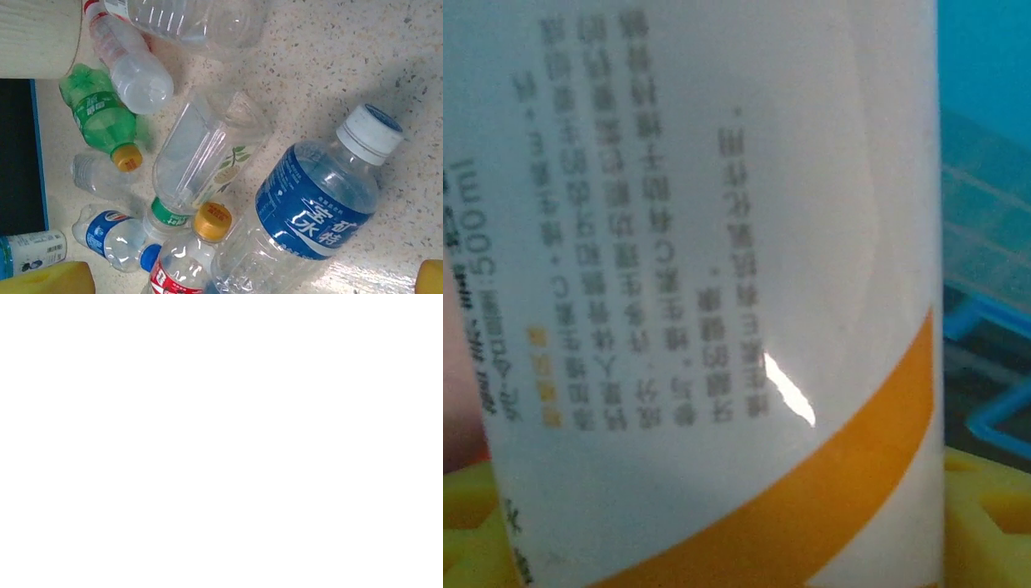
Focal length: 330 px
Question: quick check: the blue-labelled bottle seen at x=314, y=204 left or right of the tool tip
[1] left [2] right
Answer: [2]

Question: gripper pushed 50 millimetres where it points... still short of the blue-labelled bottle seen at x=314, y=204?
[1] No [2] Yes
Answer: [2]

